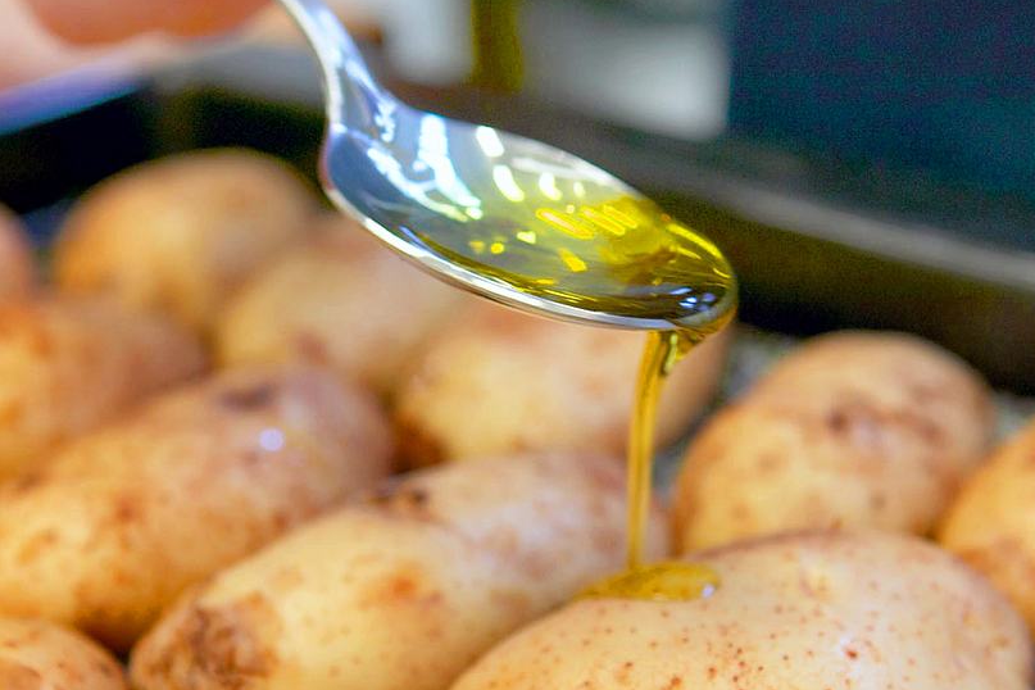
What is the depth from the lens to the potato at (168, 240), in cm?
49.1
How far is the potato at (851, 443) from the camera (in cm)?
40.9
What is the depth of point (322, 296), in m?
0.461
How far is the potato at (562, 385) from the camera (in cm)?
43.6
